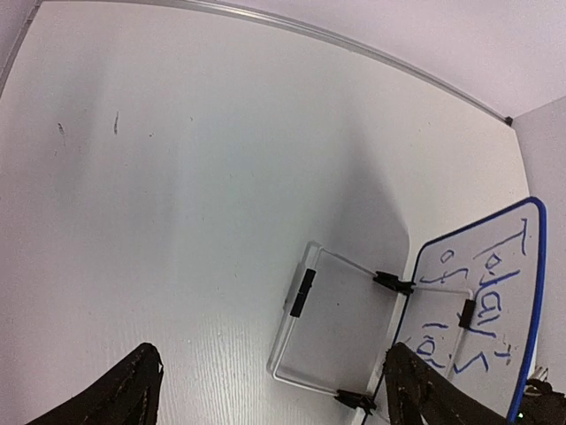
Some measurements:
distance camera the point at [307, 370]
=> Looks like 30.5 cm.
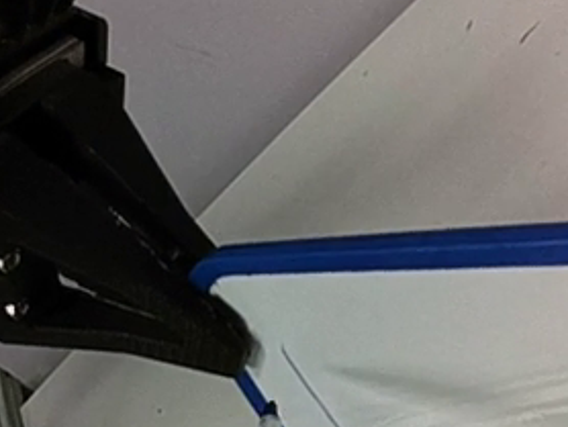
distance camera the point at [95, 391]
=> Looks like 54.2 cm.
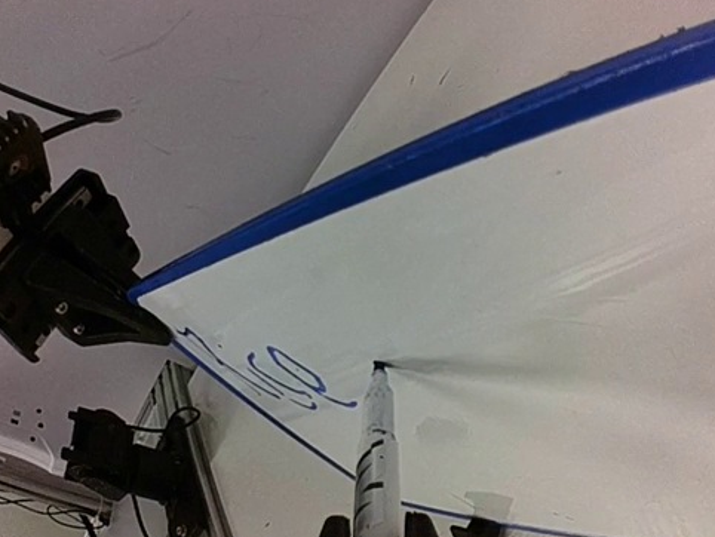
distance camera the point at [113, 215]
=> Looks like 28.1 cm.
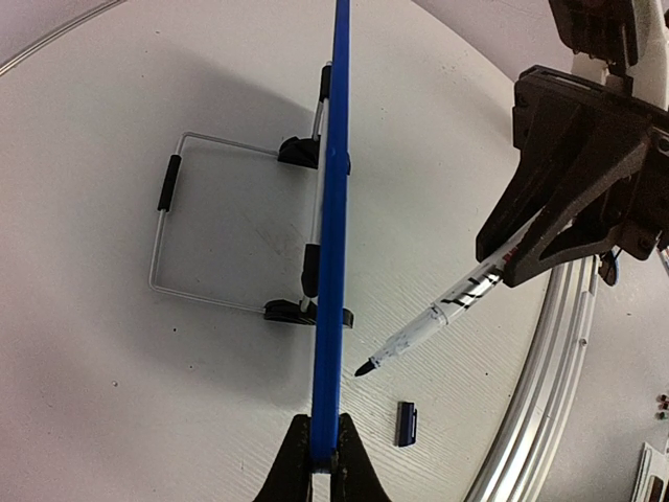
distance camera the point at [120, 473]
=> Looks like 20.4 cm.
